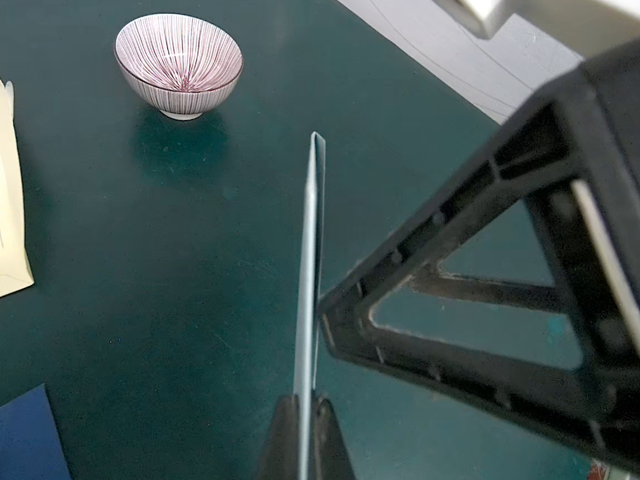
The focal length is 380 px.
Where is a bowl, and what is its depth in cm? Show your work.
Location: (179, 58)
Edges: (128, 23), (226, 97)
Size in the image = √((226 - 128)² + (97 - 23)²) = 123 px
True size ≈ 11.6 cm
Distance = focal length · true size / size in the image = 380 · 11.6 / 123 = 35.8 cm
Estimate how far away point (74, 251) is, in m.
0.27
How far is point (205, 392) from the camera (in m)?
0.24
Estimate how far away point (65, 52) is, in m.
0.39
